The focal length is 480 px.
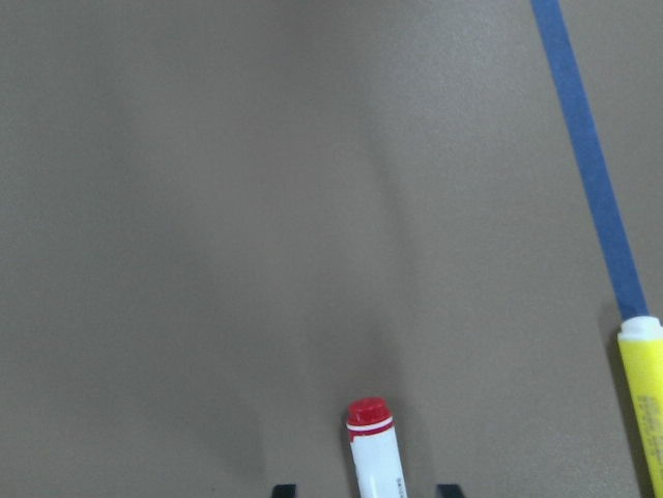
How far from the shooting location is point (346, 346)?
172 millimetres

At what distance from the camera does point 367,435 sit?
0.156 meters

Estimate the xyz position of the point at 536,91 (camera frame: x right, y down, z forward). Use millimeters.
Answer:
(74, -58, 174)

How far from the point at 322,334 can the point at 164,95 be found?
0.105 m

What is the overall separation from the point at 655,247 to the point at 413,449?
0.112m

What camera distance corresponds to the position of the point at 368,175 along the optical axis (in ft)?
0.572

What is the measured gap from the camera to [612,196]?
0.563 ft

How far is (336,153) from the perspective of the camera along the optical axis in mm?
175

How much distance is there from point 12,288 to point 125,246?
0.044m

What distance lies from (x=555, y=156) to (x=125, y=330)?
167mm

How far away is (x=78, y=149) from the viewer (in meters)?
0.177

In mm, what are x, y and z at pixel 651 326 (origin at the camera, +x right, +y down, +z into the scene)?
(106, 25, 159)

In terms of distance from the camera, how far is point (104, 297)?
0.572 feet

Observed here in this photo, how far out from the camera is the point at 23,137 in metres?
0.177

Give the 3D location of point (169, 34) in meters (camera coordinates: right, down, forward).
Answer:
(-0.060, -0.080, 0.178)

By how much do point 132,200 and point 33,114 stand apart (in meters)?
0.049

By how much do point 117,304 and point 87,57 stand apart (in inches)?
3.62

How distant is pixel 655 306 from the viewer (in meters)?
0.170
